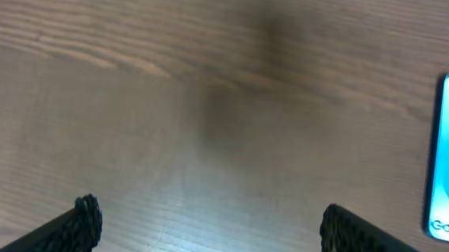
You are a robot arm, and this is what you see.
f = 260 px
The phone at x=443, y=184 lies roughly 26 cm from the fingertips.
